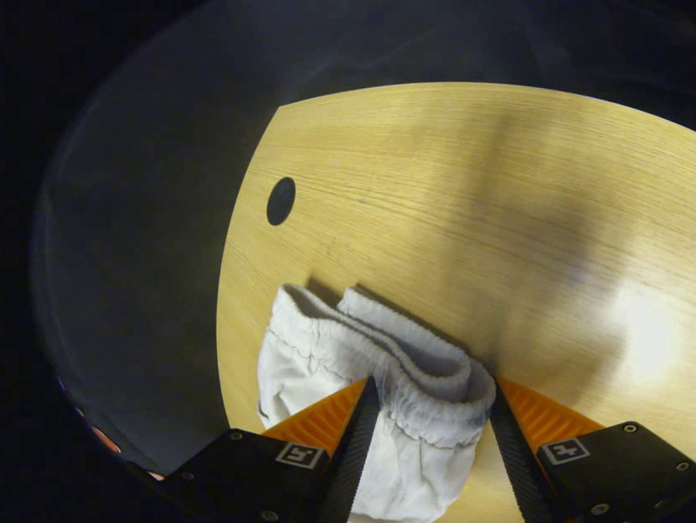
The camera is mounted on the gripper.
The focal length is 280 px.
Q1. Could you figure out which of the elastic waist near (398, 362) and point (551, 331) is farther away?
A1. That's the elastic waist near (398, 362).

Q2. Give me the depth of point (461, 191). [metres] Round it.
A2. It's about 0.14 m away.

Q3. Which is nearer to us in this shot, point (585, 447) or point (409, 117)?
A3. Point (585, 447), it seems.

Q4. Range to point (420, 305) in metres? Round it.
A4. That's 0.16 m.

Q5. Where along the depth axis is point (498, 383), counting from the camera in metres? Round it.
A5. I'd estimate 0.11 m.

